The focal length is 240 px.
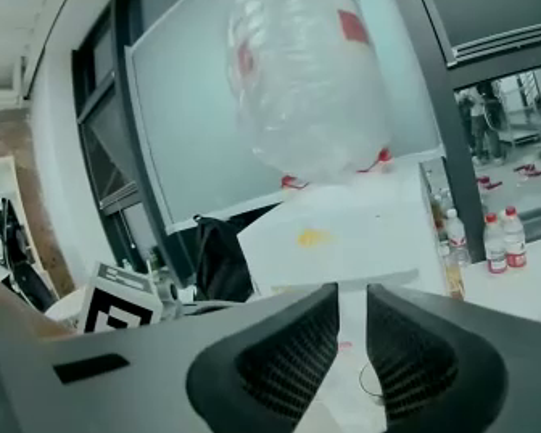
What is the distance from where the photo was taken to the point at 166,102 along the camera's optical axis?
143.5cm

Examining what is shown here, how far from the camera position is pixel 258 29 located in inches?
13.01

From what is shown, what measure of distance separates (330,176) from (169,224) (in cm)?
157.7

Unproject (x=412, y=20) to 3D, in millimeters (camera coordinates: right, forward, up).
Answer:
(455, 552, 669)

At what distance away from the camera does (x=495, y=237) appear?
56.1 centimetres

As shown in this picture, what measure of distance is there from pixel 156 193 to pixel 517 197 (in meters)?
2.253

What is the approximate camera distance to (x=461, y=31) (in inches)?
20.31

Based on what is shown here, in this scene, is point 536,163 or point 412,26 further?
point 536,163

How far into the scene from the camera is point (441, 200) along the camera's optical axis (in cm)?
85.2

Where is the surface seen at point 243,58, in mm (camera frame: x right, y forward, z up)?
(-60, 375, 267)

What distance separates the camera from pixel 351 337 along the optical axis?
43.4 centimetres

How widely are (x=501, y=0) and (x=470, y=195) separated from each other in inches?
30.75

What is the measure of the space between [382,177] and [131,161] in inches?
68.97

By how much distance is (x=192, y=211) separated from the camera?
1598 millimetres

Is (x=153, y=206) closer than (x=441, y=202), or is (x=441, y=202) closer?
(x=441, y=202)

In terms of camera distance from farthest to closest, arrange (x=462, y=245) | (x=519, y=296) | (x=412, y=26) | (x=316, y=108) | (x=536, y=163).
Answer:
1. (x=536, y=163)
2. (x=462, y=245)
3. (x=412, y=26)
4. (x=519, y=296)
5. (x=316, y=108)

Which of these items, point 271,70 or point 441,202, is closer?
point 271,70

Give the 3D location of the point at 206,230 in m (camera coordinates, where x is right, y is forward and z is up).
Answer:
(-0.306, 1.230, -0.073)

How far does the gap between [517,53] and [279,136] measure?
2.968 feet

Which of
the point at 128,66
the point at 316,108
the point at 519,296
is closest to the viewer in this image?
the point at 316,108

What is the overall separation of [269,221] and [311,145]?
0.151 meters

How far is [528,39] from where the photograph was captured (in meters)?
0.363

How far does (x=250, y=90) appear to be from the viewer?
14.81 inches
